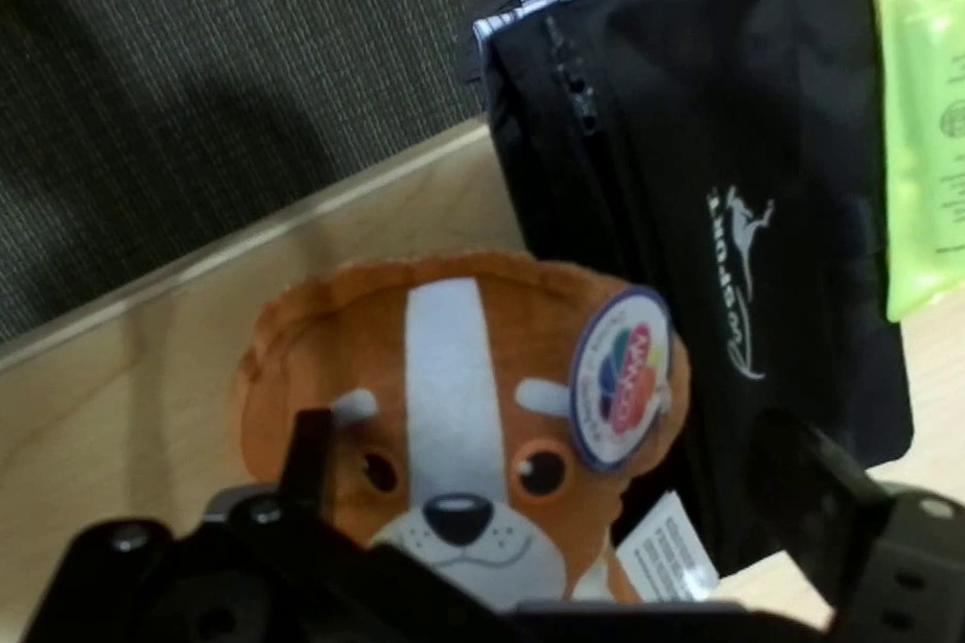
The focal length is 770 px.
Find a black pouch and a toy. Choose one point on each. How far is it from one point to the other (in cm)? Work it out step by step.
Black pouch: at (683, 96), depth ≈ 18.6 cm
Toy: at (423, 343), depth ≈ 15.4 cm
Gap in the image plane ≈ 8.8 cm
Depth gap = 18.6 - 15.4 = 3.2 cm
Total distance = √(gap in the image plane² + depth gap²) = √(8.8² + 3.2²) = 9.4 cm
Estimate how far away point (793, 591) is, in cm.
28.2
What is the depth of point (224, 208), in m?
0.95
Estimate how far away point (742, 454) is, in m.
0.22
